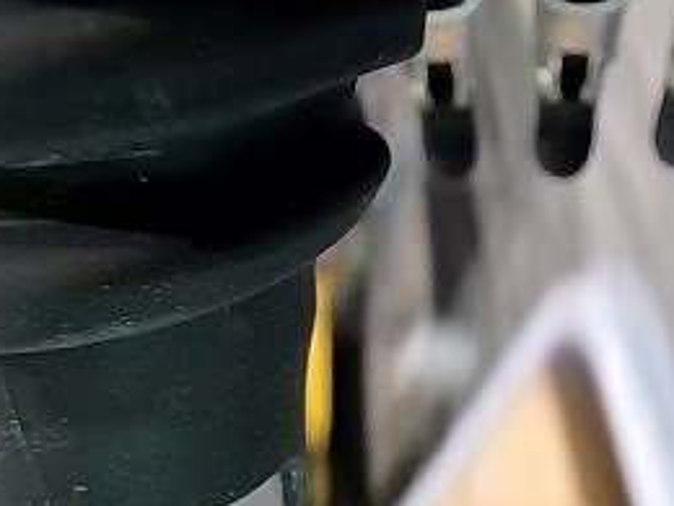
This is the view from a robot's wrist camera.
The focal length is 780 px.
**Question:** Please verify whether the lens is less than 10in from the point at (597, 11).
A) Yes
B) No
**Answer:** A)

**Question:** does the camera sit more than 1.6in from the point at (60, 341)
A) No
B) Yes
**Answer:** B)

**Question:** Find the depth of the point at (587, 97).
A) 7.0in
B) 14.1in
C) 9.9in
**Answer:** A)

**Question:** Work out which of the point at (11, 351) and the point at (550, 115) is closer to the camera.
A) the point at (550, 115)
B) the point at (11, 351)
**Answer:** B)

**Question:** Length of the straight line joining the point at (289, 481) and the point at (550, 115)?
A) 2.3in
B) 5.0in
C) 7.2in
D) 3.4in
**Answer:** B)

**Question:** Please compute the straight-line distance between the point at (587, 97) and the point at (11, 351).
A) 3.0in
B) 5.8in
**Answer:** B)

